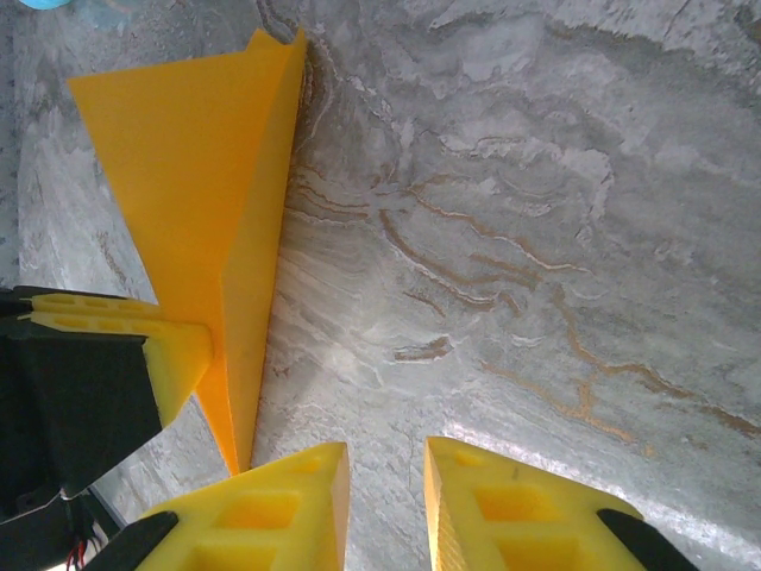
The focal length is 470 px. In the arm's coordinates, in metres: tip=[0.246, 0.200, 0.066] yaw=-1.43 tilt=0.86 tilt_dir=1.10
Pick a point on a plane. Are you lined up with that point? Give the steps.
Plane: at (196, 179)
Where the gripper would land if lowered vertically: (514, 410)
Gap right in the image ≈ -0.112 m
Gap up in the image ≈ 0.079 m
Image right, in the arm's axes = (cos(yaw), sin(yaw)) = (cos(-1.43), sin(-1.43)) = (0.140, -0.990)
Image up, in the arm's axes = (-sin(yaw), cos(yaw)) = (0.990, 0.140)
Move = gap right * image right + gap up * image up = -0.112 * (0.140, -0.990) + 0.079 * (0.990, 0.140) = (0.063, 0.122) m
Goal = tip + move = (0.246, 0.200) + (0.063, 0.122) = (0.309, 0.322) m
Length of the move = sqrt(0.063^2 + 0.122^2) = 0.137 m
Lined up (within 0.02 m)? 0.137 >= 0.02, so no
